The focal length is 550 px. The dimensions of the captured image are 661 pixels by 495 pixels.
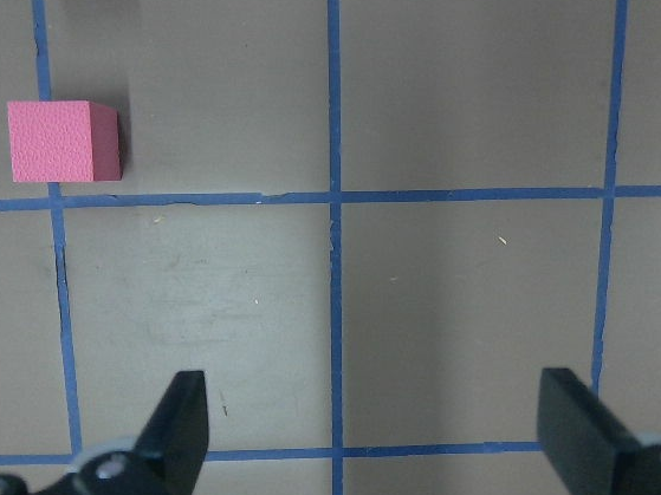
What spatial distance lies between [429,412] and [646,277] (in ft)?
0.759

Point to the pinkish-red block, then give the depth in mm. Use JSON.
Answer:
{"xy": [64, 142], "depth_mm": 408}

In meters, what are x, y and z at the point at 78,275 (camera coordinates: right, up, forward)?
(-0.221, -0.025, 0.485)

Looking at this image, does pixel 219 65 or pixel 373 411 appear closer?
pixel 219 65

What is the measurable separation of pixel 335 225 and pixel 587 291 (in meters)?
0.235

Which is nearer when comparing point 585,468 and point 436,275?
point 585,468

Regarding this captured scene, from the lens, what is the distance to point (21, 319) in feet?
1.609

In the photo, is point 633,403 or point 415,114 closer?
point 415,114

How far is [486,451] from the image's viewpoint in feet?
1.710

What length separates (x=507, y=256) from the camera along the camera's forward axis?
1.610 feet

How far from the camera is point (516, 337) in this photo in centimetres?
50.3

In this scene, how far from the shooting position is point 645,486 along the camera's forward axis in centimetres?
9.2

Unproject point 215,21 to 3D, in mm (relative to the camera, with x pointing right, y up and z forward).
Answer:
(-94, 186, 454)

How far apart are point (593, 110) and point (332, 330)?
0.969ft

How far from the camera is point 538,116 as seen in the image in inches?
18.57

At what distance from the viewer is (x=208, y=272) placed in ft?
1.599

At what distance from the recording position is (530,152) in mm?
476

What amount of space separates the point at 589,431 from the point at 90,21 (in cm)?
47.5
